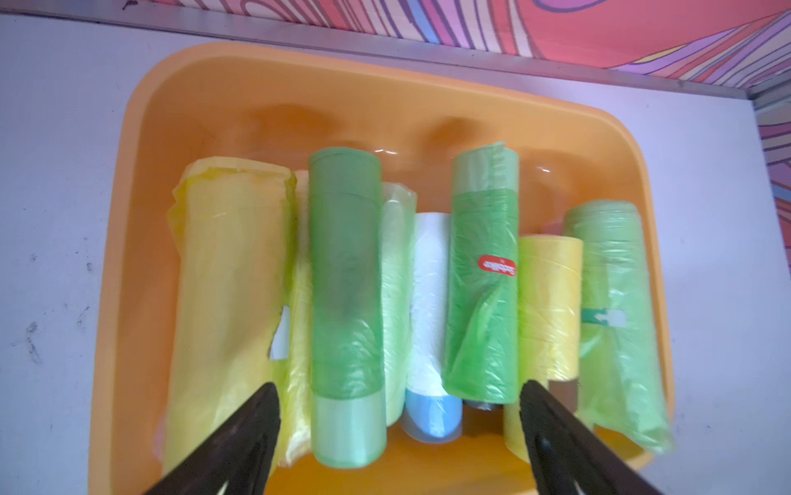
In which horizontal direction must the slim yellow roll at x=550, y=300 be translated to be centred in the frame? Answer: left
Is the slim yellow roll at x=550, y=300 sitting left or right of the storage box at x=141, y=239 in the photo? Answer: right
Relative position in the image: is the white roll at x=429, y=300 right or left of the fat yellow roll at x=227, y=278? Answer: right
Should the crinkly green roll at x=616, y=321 be moved right or left so that it lands in the horizontal middle of the photo? Answer: left
Judging by the camera view, is the red-labelled green roll at x=483, y=321 farther away than 5 centimeters from the gripper's fingertips, straight-line? Return a boolean. Answer: true
From the camera's viewpoint, does the pale lime roll at x=397, y=300 sit closer or farther than the fat yellow roll at x=227, y=278? Answer: farther
The storage box at x=141, y=239 won't move. To reach it, does the crinkly green roll at x=616, y=321 go up or down in the image? Answer: up
Looking at this image, is the fat yellow roll at x=227, y=278 placed to the right or the left of the darker green roll at x=346, y=278? Answer: left
